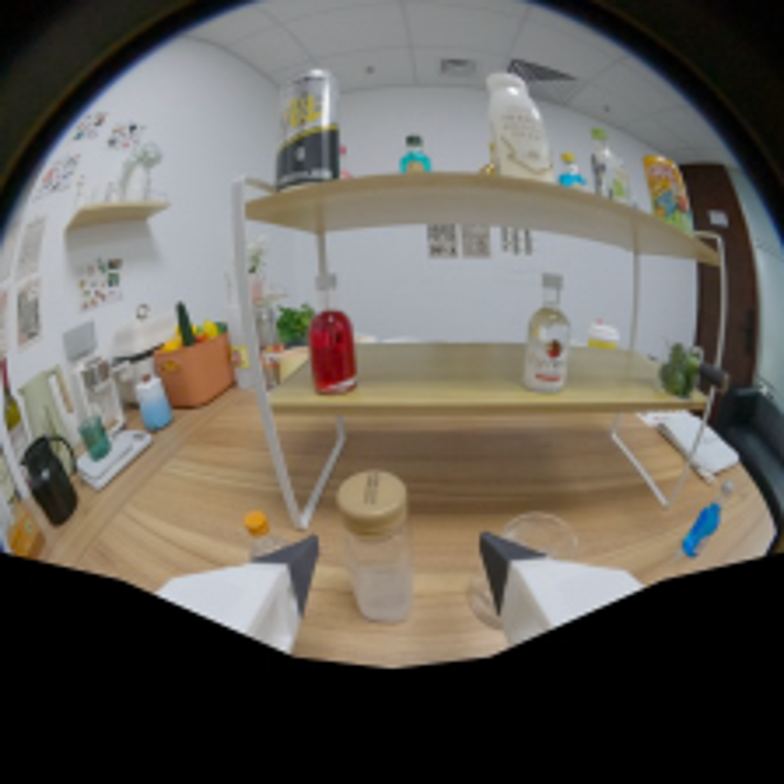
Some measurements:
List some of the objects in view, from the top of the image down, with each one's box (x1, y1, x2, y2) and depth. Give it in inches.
two-tier wooden shelf rack: [231, 172, 724, 528], 11.2 in
white bottle: [522, 273, 570, 392], 8.6 in
red liquid bottle: [308, 280, 357, 396], 9.4 in
orange basket: [154, 332, 234, 410], 23.6 in
glass jar with lid: [336, 469, 413, 623], 6.0 in
clear glass bowl: [466, 511, 578, 630], 8.3 in

